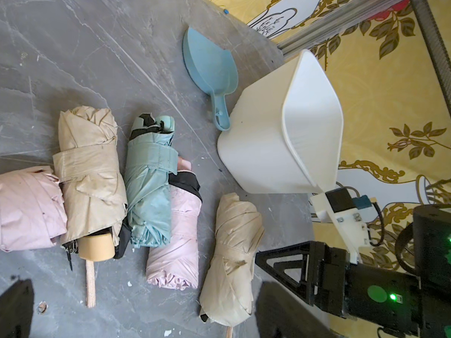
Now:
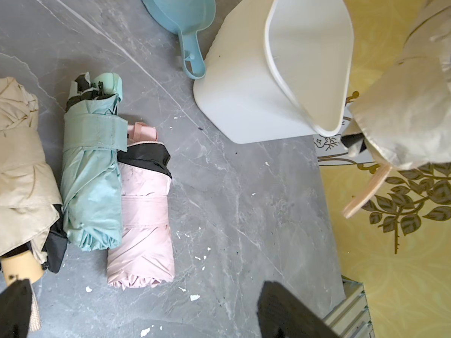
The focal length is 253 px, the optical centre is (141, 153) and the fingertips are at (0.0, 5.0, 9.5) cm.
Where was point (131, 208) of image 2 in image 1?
[173, 220]
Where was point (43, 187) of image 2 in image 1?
[122, 189]
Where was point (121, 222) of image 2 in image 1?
[170, 226]
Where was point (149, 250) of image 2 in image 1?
[184, 256]
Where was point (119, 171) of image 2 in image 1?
[169, 188]
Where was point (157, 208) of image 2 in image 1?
[191, 224]
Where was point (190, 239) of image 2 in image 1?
[206, 260]
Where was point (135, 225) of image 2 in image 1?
[175, 233]
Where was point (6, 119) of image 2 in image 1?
[103, 137]
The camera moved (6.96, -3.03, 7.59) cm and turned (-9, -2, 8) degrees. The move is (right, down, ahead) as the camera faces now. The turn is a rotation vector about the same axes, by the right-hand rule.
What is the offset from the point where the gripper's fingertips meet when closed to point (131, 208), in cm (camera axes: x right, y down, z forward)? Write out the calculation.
Same point in image 1: (173, 220)
Lens distortion: small
Corrected for the turn = (173, 220) rotated by (9, 2, -8) degrees = (187, 174)
Parallax in x = 187 - 131 = 56 px
Pixels from centre = 187 - 141 = 46 px
Depth = (focal length * move right - pixels from centre * move ahead) / parallax = (253 * 6.96 - 46 * 7.59) / 56 = (1760.88 - 349.14) / 56 = 1411.74 / 56 = 25.2 cm
Right of the camera ≈ -1.0 cm
Down from the camera ≈ 5.2 cm
Offset = (right, down, depth) - fingertips = (-1.0, 5.2, 25.2) - (0.0, 5.0, 9.5) = (-1.0, 0.2, 15.7) cm
Would closing now pinch that exact spot? no
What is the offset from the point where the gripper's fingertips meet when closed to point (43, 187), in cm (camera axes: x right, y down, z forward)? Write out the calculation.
Same point in image 1: (122, 189)
Lens distortion: small
Corrected for the turn = (122, 189) rotated by (9, 2, -8) degrees = (133, 151)
Parallax in x = 133 - 43 = 90 px
Pixels from centre = 133 - 141 = -8 px
Depth = (focal length * move right - pixels from centre * move ahead) / parallax = (253 * 6.96 - (-8) * 7.59) / 90 = (1760.88 - (-60.72)) / 90 = 1821.6 / 90 = 20.2 cm
Right of the camera = (x - centre x) * depth / focal length = (43 - 141) * 20.2 / 253 = -7.8 cm
Down from the camera = (y - centre y) * depth / focal length = (187 - 153) * 20.2 / 253 = 2.7 cm
Offset = (right, down, depth) - fingertips = (-7.8, 2.7, 20.2) - (0.0, 5.0, 9.5) = (-7.8, -2.3, 10.7) cm
Would closing now pinch that exact spot? no
